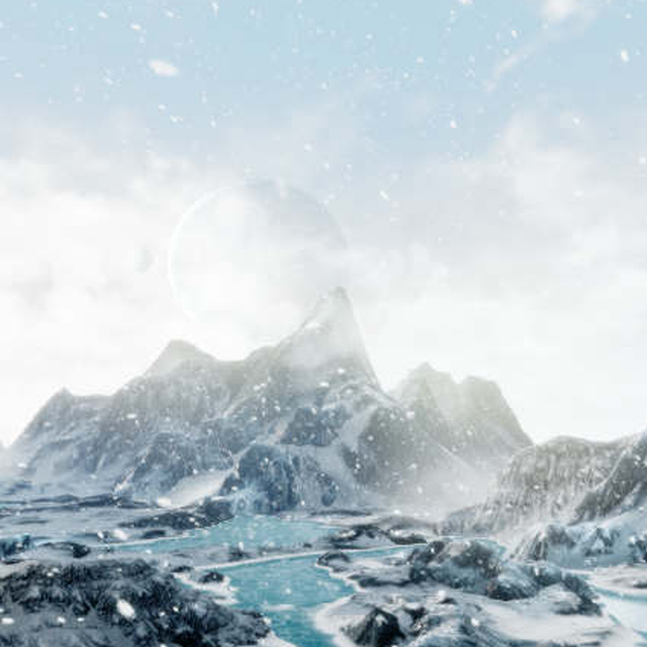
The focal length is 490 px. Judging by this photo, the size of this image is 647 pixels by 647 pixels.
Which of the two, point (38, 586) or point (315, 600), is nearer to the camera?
point (38, 586)

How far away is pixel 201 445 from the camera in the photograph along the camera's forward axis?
56.6 meters

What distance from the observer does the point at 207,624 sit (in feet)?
29.2

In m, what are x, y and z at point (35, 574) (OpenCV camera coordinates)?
(-5.05, 4.48, 8.68)

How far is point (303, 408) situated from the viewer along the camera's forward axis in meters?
53.7

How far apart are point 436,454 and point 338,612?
43.3 m

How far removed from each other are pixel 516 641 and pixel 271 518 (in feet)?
101

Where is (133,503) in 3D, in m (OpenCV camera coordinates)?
(-15.31, 14.80, 39.62)

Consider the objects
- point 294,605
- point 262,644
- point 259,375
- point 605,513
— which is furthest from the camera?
point 259,375

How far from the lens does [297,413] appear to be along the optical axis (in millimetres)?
53127

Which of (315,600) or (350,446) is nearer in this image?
(315,600)

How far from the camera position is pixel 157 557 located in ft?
56.1

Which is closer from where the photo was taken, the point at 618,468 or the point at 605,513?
the point at 605,513

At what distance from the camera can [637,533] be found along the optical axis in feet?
58.2

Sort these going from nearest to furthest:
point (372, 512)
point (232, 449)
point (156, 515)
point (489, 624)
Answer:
point (489, 624), point (156, 515), point (372, 512), point (232, 449)

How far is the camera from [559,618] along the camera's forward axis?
10.8 m

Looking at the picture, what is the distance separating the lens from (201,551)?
18.1 m

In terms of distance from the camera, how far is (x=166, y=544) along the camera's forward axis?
23.4 metres

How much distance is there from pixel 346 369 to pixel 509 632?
58.1 meters

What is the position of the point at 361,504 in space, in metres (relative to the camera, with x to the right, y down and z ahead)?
(3.28, 15.97, 42.19)

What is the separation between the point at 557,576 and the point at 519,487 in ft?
48.6

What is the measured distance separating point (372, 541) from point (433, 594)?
9.57 meters

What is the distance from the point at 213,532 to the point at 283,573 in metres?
13.6
